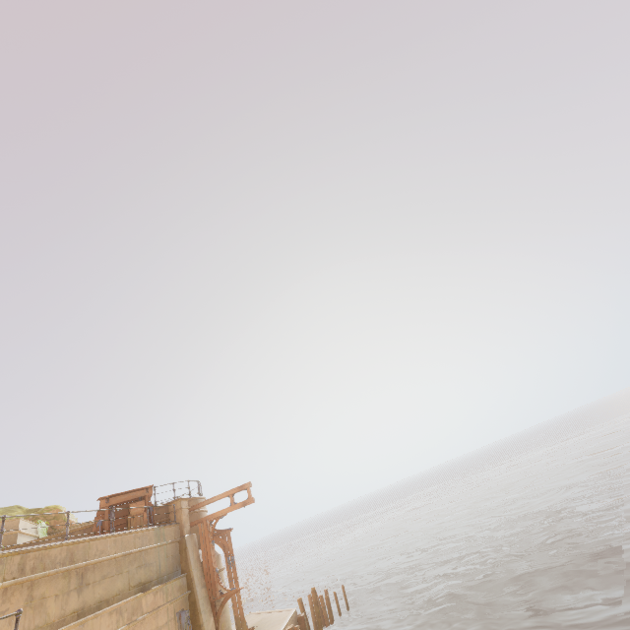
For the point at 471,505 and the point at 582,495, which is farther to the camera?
the point at 471,505

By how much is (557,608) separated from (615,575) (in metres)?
3.24

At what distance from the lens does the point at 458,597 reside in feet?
59.0

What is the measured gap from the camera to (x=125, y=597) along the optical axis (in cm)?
1133

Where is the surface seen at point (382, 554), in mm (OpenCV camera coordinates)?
(7974, 28345, 37250)

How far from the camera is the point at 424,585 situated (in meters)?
21.9

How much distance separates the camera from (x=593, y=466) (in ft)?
125

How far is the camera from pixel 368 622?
1953cm

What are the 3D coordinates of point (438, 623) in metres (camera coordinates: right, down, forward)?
(6.24, 15.58, 15.91)

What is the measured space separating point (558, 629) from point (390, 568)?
71.7ft

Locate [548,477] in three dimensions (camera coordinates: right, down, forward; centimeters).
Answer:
(3143, 2190, 4234)

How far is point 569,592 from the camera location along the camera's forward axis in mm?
13961

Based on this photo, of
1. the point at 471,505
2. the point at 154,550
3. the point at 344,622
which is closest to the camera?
the point at 154,550

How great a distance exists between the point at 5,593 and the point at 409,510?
80.4 meters

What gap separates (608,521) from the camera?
19906 millimetres

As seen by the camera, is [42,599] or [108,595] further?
[108,595]

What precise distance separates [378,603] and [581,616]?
566 inches

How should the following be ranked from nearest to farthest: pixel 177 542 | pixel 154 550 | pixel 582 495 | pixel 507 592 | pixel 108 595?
1. pixel 108 595
2. pixel 154 550
3. pixel 177 542
4. pixel 507 592
5. pixel 582 495

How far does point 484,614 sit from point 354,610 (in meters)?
11.5

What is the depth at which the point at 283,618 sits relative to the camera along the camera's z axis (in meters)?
17.4

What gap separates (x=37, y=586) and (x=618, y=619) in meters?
18.8

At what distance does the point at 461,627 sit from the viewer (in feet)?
48.2
